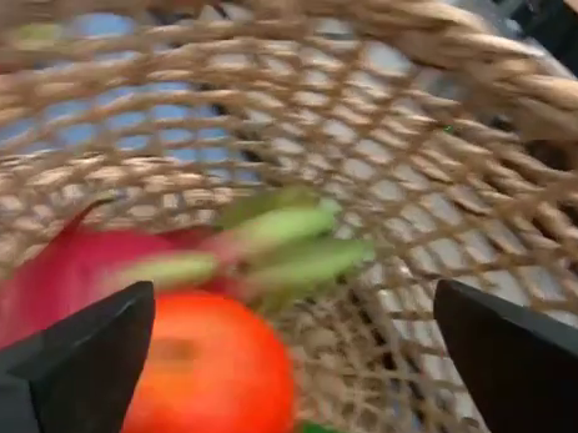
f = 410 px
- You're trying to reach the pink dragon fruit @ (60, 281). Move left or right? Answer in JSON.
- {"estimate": "left"}
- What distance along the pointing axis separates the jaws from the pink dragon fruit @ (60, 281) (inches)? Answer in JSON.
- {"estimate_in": 2.5}
